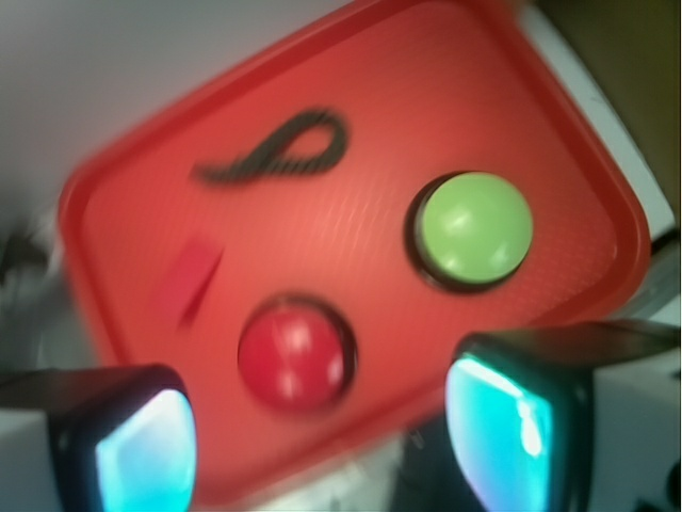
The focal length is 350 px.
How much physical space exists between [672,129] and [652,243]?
86mm

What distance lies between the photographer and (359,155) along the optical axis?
0.276 meters

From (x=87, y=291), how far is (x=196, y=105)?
18.1 cm

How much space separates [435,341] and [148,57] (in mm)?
305

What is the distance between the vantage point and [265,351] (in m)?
0.236

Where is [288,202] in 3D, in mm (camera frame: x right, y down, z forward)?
(-28, -47, 278)

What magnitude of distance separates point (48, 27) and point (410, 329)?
1.059ft

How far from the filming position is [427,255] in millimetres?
239

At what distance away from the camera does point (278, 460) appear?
0.257 metres

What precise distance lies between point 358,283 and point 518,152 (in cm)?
15.9

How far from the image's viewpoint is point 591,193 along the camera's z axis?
0.835 feet

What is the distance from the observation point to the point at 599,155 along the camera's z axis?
0.807 feet

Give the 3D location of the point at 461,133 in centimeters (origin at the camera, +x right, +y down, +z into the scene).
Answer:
(10.7, -9.9, 26.9)

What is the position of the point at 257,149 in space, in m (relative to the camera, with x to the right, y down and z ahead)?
(-0.053, -0.089, 0.279)

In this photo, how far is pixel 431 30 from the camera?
0.281 m

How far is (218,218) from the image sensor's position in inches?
11.16

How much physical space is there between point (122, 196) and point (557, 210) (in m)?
0.353

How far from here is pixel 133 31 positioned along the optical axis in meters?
0.234
